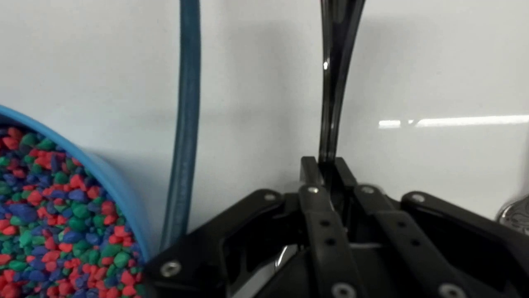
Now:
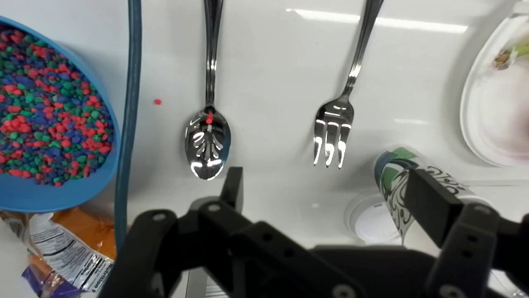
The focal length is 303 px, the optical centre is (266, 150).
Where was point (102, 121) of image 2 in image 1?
[132, 271]
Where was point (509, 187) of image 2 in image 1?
out of view
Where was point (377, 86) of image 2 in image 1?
out of view
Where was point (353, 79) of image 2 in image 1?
out of view
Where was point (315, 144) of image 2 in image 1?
hidden
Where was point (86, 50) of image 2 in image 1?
[123, 157]
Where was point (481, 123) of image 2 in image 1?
out of view
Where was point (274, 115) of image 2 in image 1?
hidden
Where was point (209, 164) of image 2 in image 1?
out of view
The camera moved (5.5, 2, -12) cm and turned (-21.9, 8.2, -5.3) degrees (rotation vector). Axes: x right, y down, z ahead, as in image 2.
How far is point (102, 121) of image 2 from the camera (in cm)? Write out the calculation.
In image 1: (132, 271)
Lens distortion: small
Without the rotation = (132, 271) rotated by (21.9, -8.2, 5.3) degrees = (82, 139)
Disparity in x = 82 - 102 = -20 px
Pixels from centre = 82 - 266 = -184 px
Depth = (focal length * move right - pixels from centre * move ahead) / disparity = (303 * 5.5 - (-184) * (-12)) / (-20) = (1666.5 - 2208) / (-20) = -541.5 / (-20) = 27.1 cm
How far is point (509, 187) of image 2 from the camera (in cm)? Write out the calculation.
In image 1: out of view, so can't triangulate
Estimated depth: about 41.8 cm
